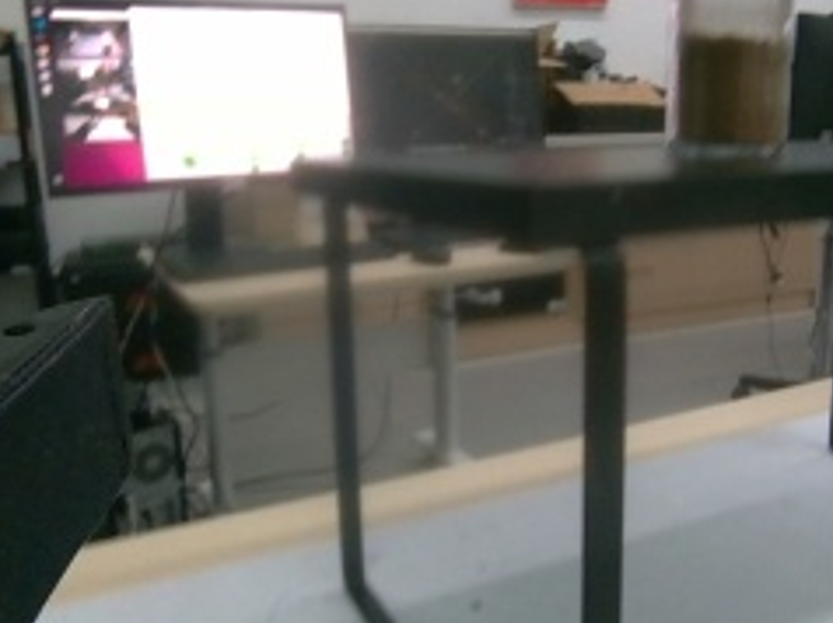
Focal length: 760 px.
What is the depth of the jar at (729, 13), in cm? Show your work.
True size ≈ 4.5 cm
Edges: (675, 11), (794, 17)
Size in pixels = √((794 − 675)² + (17 − 11)²) = 119 px
Depth = focal length × true size / size in pixels = 760 × 4.5 / 119 = 28.7 cm
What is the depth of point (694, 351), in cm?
297.8
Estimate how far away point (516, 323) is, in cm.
290.0
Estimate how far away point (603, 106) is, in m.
2.94
